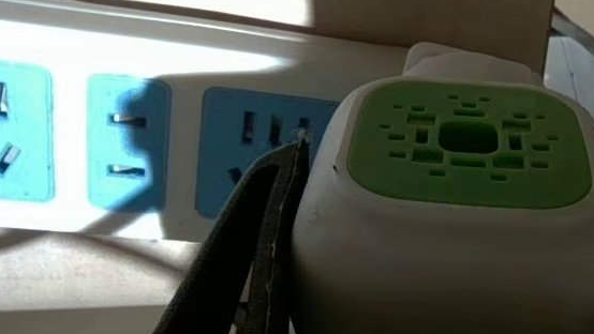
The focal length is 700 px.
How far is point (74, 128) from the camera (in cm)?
17.2
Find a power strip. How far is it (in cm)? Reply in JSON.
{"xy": [24, 110], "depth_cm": 16.9}
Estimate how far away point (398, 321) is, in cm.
8.6
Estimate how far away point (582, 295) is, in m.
0.08
